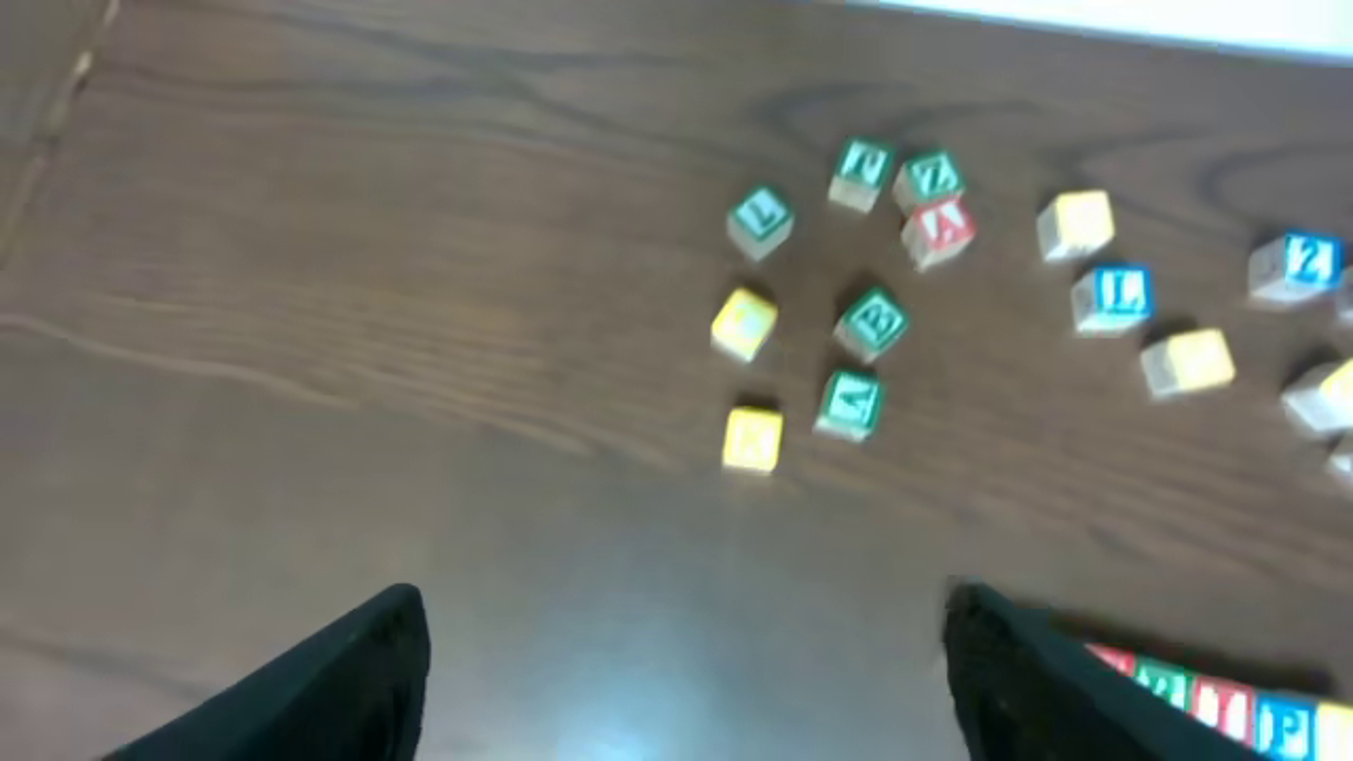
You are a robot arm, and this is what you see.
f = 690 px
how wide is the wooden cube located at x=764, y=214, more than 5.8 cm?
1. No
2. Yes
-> 1.
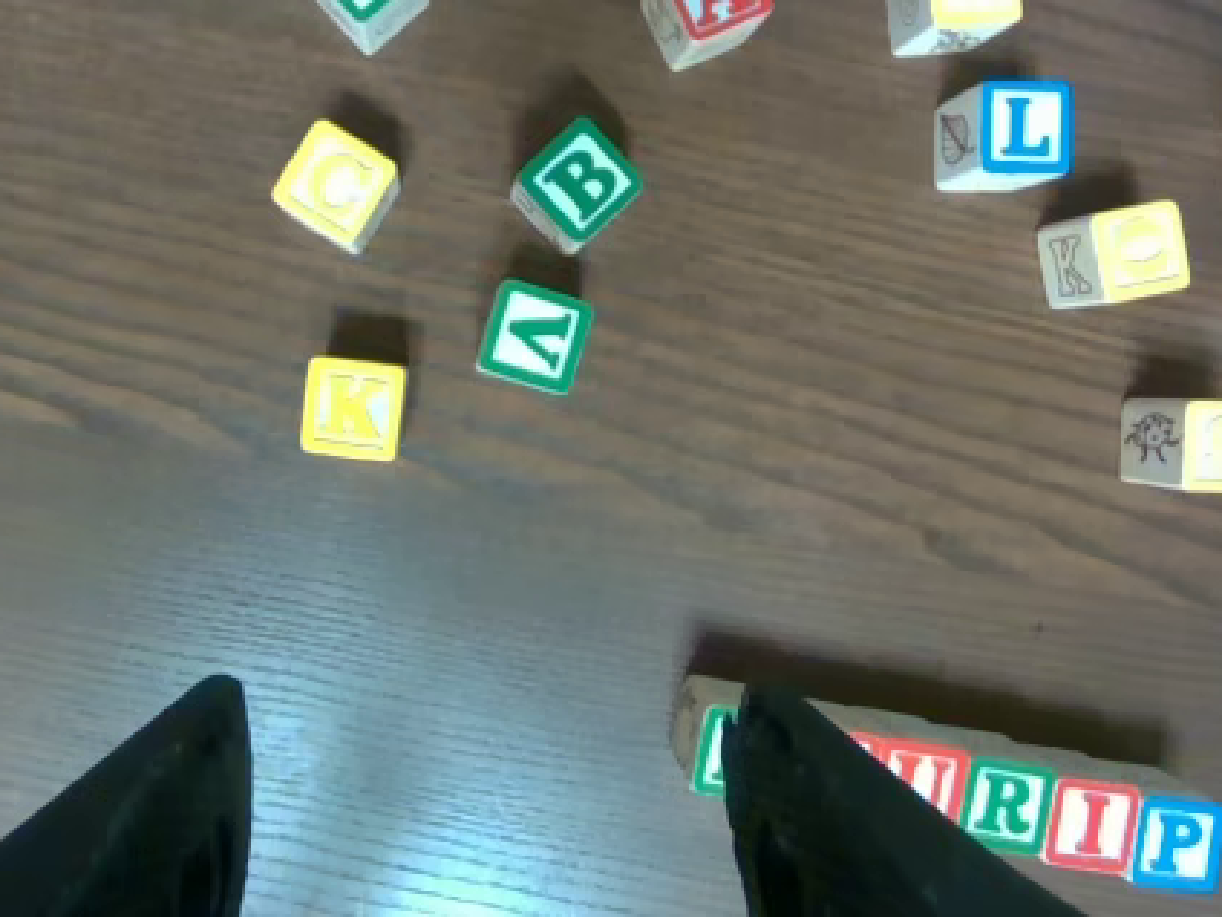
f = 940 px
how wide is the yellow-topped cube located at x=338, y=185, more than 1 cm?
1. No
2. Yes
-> 2.
